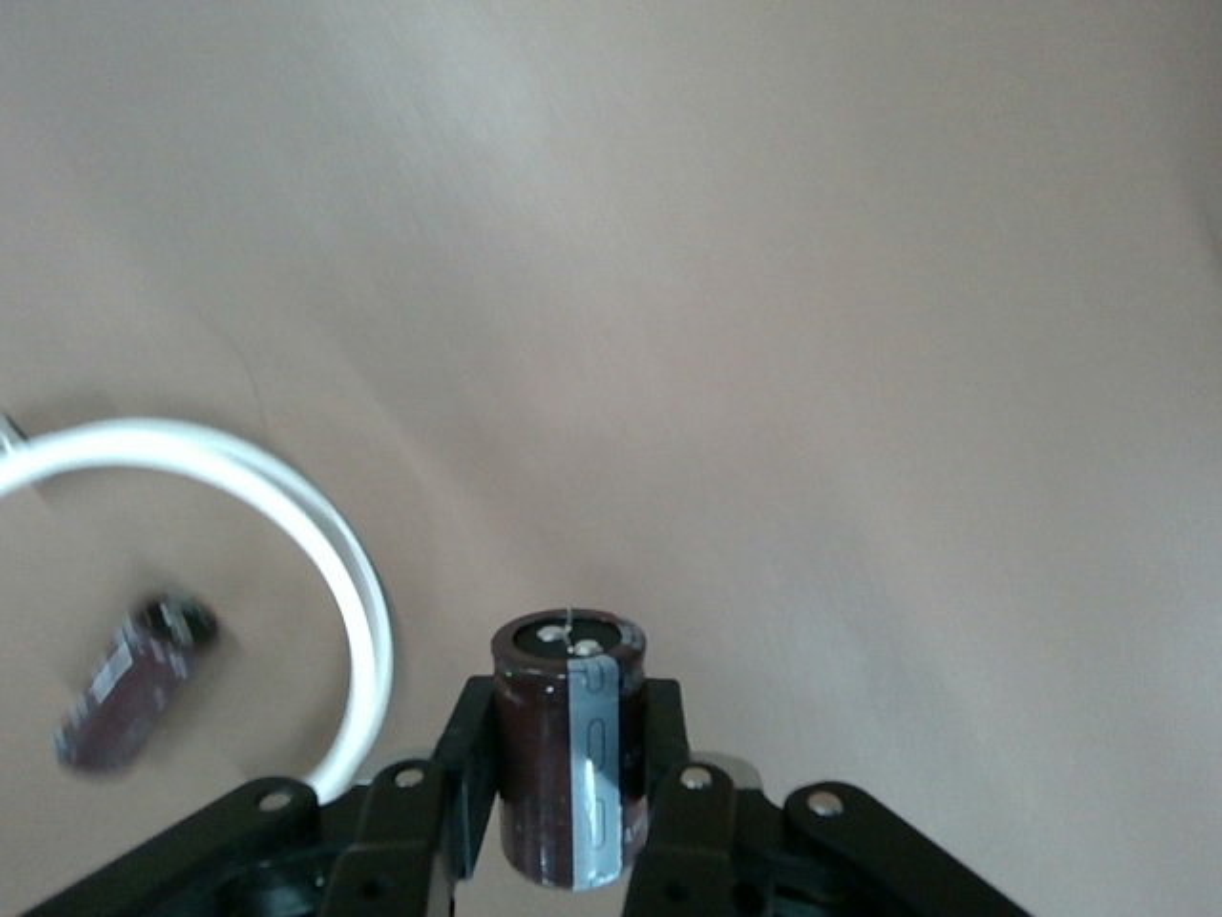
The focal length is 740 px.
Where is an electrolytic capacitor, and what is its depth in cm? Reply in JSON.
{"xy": [568, 742], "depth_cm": 13.6}
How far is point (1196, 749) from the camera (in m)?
0.299
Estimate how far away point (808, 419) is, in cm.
26.7
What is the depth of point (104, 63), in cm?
23.8
